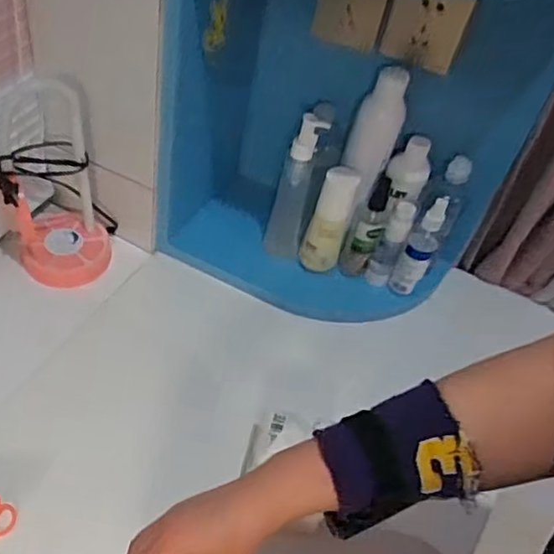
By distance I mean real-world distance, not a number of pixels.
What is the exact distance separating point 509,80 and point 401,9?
0.450 feet

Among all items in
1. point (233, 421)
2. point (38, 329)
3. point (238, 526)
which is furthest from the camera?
point (38, 329)

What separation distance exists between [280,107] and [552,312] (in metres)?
0.465

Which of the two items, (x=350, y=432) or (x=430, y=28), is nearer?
(x=350, y=432)

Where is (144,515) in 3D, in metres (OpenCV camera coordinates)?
(-0.148, 0.271, 0.652)

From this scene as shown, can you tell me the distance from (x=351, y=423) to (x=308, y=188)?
0.474 metres

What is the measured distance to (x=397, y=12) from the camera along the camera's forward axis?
0.780 meters

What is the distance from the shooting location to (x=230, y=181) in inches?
35.94

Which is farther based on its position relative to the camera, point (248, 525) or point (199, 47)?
point (199, 47)

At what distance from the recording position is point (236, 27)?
786 millimetres

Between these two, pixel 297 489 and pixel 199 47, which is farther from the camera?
pixel 199 47

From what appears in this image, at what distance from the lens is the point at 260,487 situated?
43.4 cm

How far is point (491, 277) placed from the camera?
96.6 centimetres

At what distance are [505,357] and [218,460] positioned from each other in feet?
1.271

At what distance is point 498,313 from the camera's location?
38.23 inches

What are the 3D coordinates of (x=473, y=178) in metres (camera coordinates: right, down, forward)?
(0.226, -0.104, 0.869)

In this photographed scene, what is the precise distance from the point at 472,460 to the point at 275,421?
28.3cm

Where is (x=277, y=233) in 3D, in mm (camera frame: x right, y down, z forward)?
(-6, -53, 915)

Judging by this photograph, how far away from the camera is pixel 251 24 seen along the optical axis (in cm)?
78.7

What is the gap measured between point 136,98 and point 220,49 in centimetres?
11.3

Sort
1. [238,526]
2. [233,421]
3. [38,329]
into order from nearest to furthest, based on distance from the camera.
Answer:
1. [238,526]
2. [233,421]
3. [38,329]

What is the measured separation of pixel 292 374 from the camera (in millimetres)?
823

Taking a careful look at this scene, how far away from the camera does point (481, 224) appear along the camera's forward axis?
0.914m
